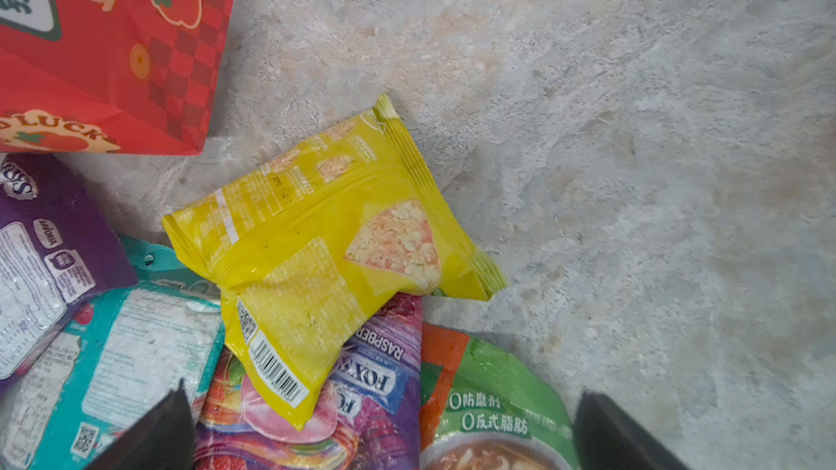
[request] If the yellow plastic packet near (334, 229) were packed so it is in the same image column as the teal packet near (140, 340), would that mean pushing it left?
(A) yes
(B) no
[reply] (A)
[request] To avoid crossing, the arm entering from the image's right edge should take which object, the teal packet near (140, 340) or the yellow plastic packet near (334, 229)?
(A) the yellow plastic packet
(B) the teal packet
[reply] (A)
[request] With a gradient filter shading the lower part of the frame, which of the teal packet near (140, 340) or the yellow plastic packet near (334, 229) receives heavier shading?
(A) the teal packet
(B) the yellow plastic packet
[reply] (A)
